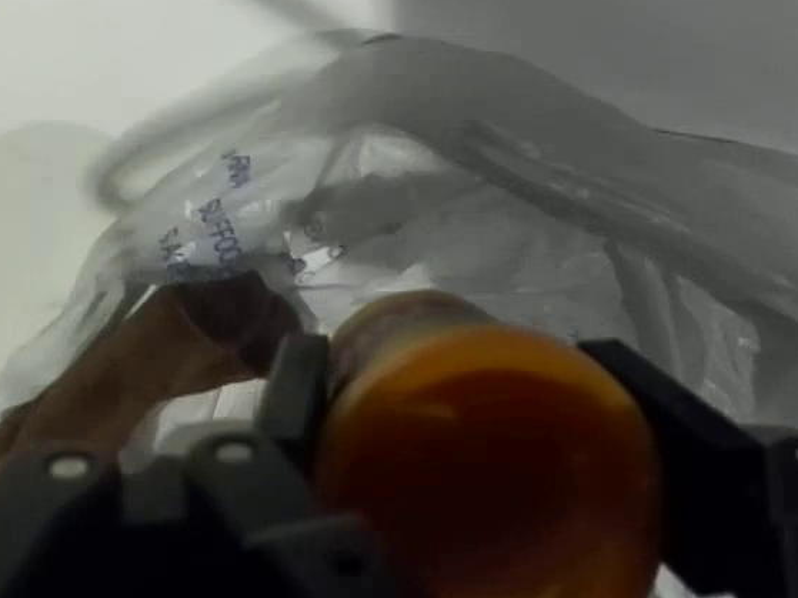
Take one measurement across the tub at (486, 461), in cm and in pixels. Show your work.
Actual size ≈ 4.7 cm
Edge pixels: (317, 440), (661, 489)
Size in the image = sqrt((661 - 317)^2 + (489 - 440)^2) = 347 px
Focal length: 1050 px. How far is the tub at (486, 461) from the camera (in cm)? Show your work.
Depth = focal length * actual size / size in the image = 1050 * 4.7 / 347 = 14.2 cm
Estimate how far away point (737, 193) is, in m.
0.28
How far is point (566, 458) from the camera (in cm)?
14.3
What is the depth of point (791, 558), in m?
0.10
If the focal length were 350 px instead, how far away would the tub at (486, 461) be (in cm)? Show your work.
Depth = focal length * actual size / size in the image = 350 * 4.7 / 347 = 4.7 cm
